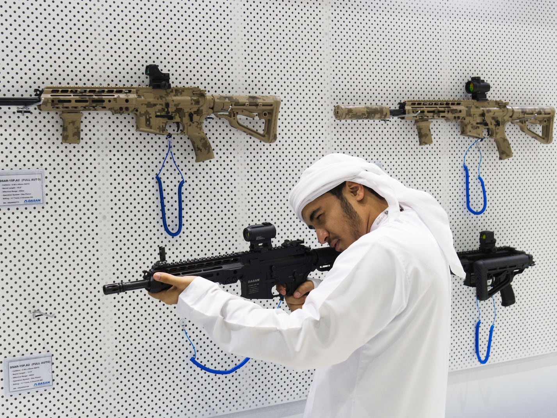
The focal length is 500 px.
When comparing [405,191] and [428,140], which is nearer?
[405,191]

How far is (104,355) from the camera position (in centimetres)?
185

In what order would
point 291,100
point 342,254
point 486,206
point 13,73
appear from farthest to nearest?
1. point 486,206
2. point 291,100
3. point 13,73
4. point 342,254

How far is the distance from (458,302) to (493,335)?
306mm

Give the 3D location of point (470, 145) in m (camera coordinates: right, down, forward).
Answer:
(0.97, -0.32, 2.52)

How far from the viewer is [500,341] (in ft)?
8.72

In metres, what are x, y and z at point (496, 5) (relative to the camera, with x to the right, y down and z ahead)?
(1.11, -1.04, 2.56)

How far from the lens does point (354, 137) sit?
2257mm

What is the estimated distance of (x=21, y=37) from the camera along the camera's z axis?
1674 millimetres

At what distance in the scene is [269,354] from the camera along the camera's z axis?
1.30 m

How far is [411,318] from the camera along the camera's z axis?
1.35 meters

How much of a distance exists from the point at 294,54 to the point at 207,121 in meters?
0.49

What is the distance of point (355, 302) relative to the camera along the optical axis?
4.15 feet

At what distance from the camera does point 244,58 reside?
202cm

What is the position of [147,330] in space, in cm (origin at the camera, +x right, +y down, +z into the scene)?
(-51, 47, 191)

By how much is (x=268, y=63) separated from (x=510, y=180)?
1.46 metres

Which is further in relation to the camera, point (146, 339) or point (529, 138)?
point (529, 138)

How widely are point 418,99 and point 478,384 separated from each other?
152 centimetres

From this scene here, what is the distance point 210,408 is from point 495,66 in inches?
84.8

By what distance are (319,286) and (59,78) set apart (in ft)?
3.84

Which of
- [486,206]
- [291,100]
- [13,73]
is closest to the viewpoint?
[13,73]

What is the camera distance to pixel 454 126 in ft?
8.16
